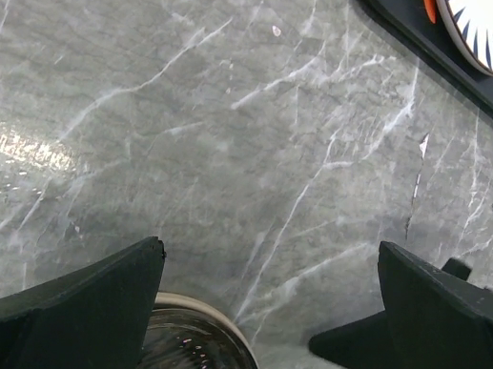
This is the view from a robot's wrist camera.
Depth of the blue-and-cream plate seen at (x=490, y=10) from the viewer in inches? Round it. Tell me briefly.
Looks like 16 in.
Where is the blue-and-cream plate left-right relative to the gripper fingers, and how far in inches? Round it. Tell me briefly.
For the blue-and-cream plate: 9 in to the right.
